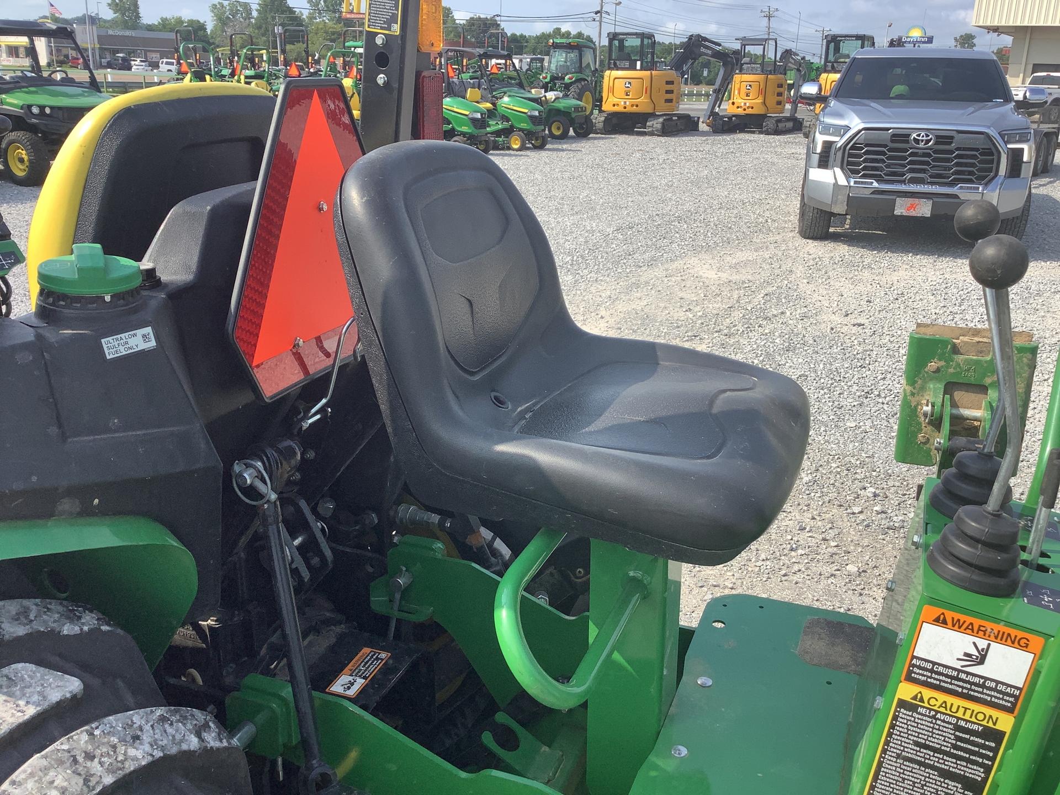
<question>For this image, is the seat backrest at (444,281) less than 3m away from the camera? Return a boolean.</question>
<answer>True</answer>
<question>What's the distance between the black control lever at (988,526) and the seat backrest at (444,281)?</question>
<answer>Approx. 0.71m.</answer>
<question>Quick sanity check: the black control lever at (988,526) more than 2.3m out from the camera? Return a boolean.</question>
<answer>False</answer>
<question>So how far away from us is the spot at pixel (90,219) in this picture?</question>
<answer>Approx. 1.75m.</answer>
<question>Let me know the depth of the rubber lever boot at (979,552).</question>
<answer>Approx. 1.42m.</answer>
<question>For this image, is the spot at pixel (395,187) less than 3.6m away from the camera? Return a boolean.</question>
<answer>True</answer>
<question>Quick check: how far is the spot at pixel (395,187) from the rubber lever boot at (979,552)?</question>
<answer>Approx. 0.79m.</answer>
<question>Distance of the spot at pixel (351,206) relative to the spot at pixel (90,219)?</question>
<answer>Approx. 0.34m.</answer>
